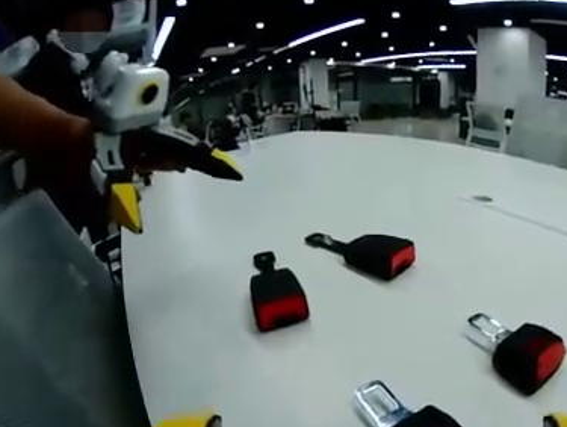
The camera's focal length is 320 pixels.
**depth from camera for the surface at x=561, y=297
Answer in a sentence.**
The photo places the surface at x=561, y=297 at a depth of 23.1 cm.

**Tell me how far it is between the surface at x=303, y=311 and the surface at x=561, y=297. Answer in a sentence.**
The distance from the surface at x=303, y=311 to the surface at x=561, y=297 is 27.3 cm.

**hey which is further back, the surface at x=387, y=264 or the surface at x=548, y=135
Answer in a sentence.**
Between the surface at x=387, y=264 and the surface at x=548, y=135, the more distant from the lens is the surface at x=548, y=135.

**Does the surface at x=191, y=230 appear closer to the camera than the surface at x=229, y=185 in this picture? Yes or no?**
yes

